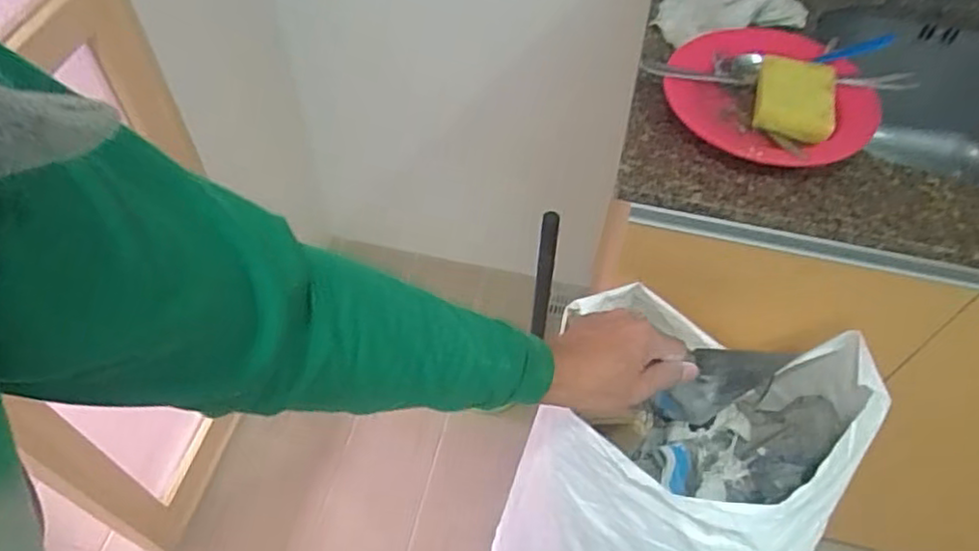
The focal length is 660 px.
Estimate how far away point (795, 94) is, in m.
0.664
